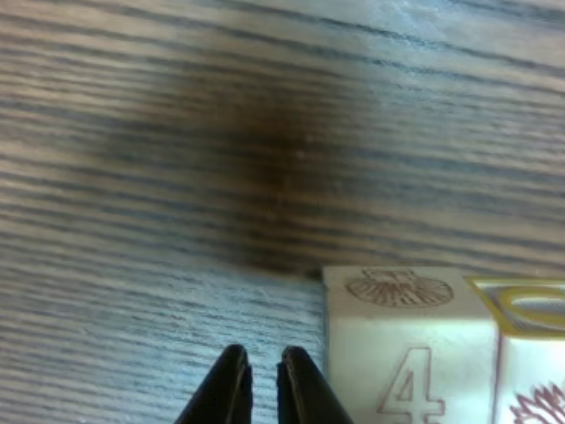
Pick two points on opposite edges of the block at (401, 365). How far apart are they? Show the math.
Real size ≈ 2.9 cm
Endpoints: (326, 365), (495, 365)
Apparent size = 495 - 326 = 169 px
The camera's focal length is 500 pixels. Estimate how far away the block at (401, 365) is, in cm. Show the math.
Depth = focal length × real size / apparent size = 500 × 2.9 / 169 = 8.6 cm
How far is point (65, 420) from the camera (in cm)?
13.2
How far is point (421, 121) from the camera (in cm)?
11.0
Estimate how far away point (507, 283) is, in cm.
11.2
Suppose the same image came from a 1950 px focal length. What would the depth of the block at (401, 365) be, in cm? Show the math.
Depth = focal length × real size / apparent size = 1950 × 2.9 / 169 = 33.5 cm
